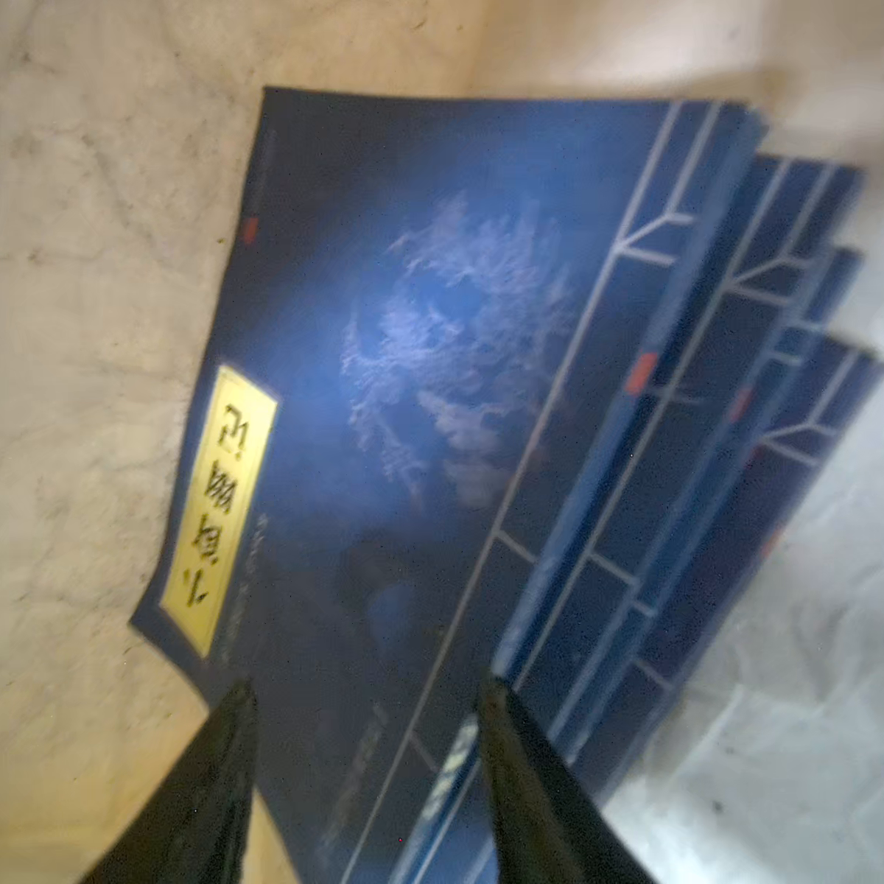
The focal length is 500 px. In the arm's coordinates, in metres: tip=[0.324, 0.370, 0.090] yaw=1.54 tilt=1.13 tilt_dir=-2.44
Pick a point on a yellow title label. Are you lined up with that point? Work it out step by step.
Yellow title label: at (241, 407)
Going straight down, the gripper lands at: (466, 698)
Offset right in the image ≈ -0.070 m
Offset up in the image ≈ 0.076 m
Image right, in the arm's axes = (cos(yaw), sin(yaw)) = (cos(1.54), sin(1.54)) = (0.031, 1.000)
Image up, in the arm's axes = (-sin(yaw), cos(yaw)) = (-1.000, 0.031)
Move = offset right * image right + offset up * image up = -0.070 * (0.031, 1.000) + 0.076 * (-1.000, 0.031) = (-0.078, -0.068) m
Goal = tip + move = (0.324, 0.370) + (-0.078, -0.068) = (0.246, 0.302) m
Length of the move = sqrt((-0.078)^2 + (-0.068)^2) = 0.103 m
Lined up (within 0.02 m)? 0.103 >= 0.02, so no
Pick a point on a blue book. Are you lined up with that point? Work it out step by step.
Blue book: at (467, 255)
Going straight down, the gripper lands at: (466, 698)
Offset right in the image ≈ 0.020 m
Offset up in the image ≈ 0.088 m
Image right, in the arm's axes = (cos(yaw), sin(yaw)) = (cos(1.54), sin(1.54)) = (0.031, 1.000)
Image up, in the arm's axes = (-sin(yaw), cos(yaw)) = (-1.000, 0.031)
Move = offset right * image right + offset up * image up = 0.020 * (0.031, 1.000) + 0.088 * (-1.000, 0.031) = (-0.087, 0.023) m
Goal = tip + move = (0.324, 0.370) + (-0.087, 0.023) = (0.237, 0.393) m
Length of the move = sqrt((-0.087)^2 + 0.023^2) = 0.090 m
Lined up (within 0.02 m)? 0.090 >= 0.02, so no
